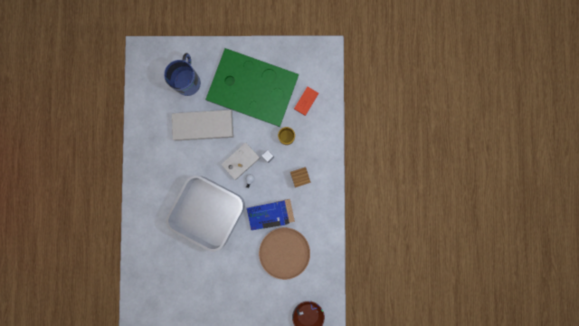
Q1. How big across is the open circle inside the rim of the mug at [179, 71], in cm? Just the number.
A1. 7.4

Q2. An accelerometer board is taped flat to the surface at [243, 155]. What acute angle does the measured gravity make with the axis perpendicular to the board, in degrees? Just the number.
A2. 6

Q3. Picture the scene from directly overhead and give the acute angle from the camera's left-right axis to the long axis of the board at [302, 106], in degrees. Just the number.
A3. 59

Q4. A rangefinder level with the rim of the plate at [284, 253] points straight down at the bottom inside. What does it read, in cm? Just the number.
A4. 1.5

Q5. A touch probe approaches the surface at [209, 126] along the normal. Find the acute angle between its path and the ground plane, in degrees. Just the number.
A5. 90

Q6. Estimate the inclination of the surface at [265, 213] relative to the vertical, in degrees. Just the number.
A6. 61

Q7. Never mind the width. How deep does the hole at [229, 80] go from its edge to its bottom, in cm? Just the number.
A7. 1.4

